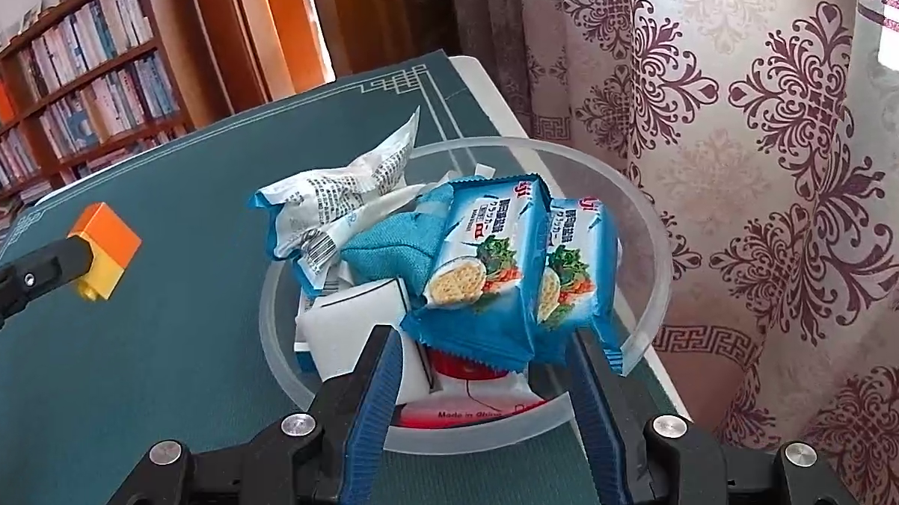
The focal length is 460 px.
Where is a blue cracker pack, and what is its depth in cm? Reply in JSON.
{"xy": [477, 312], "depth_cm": 17.3}
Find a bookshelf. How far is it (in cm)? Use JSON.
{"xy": [111, 73], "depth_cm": 107.7}
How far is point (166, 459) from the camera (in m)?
0.06
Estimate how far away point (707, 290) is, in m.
0.40
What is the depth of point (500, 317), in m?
0.17
